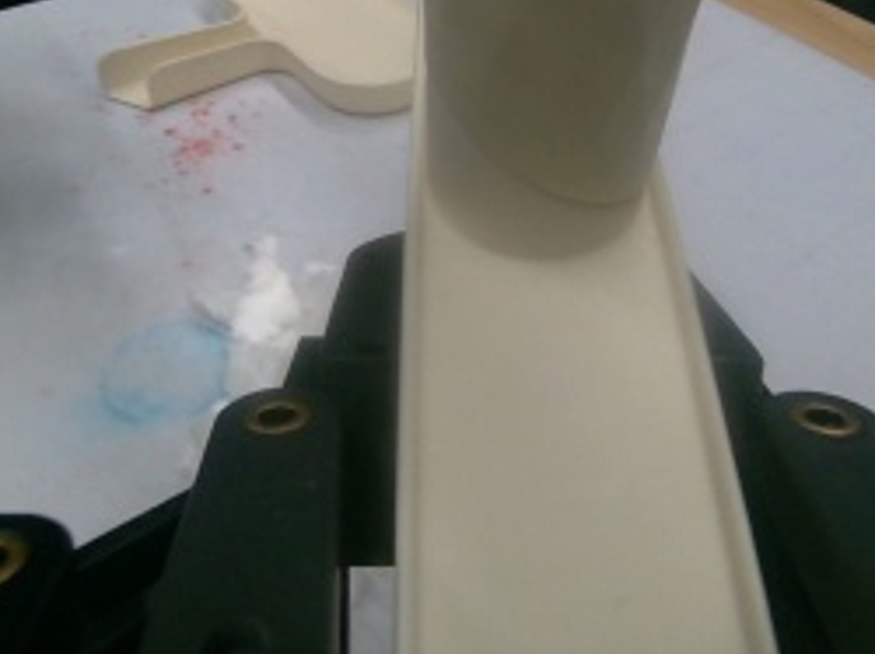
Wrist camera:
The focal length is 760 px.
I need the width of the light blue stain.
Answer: about 4.2 cm
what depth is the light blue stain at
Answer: about 27.0 cm
